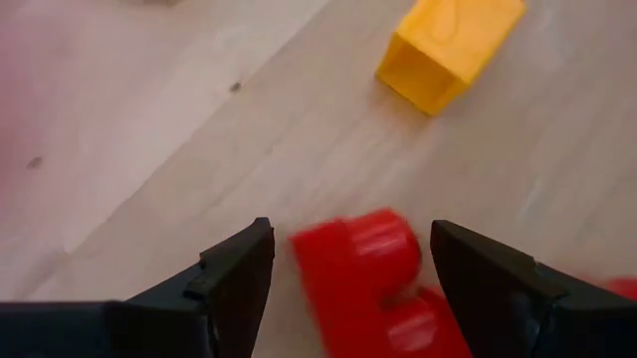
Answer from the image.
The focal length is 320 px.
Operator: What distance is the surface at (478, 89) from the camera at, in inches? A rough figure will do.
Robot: 5 in
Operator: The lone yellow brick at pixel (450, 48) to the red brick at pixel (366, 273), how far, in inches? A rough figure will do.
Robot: 3 in
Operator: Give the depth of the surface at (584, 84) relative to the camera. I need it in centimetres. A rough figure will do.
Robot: 14 cm
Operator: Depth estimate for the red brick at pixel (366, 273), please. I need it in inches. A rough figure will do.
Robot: 4 in
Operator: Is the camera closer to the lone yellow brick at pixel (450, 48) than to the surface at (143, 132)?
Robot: yes
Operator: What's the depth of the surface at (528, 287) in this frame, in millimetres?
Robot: 63 mm
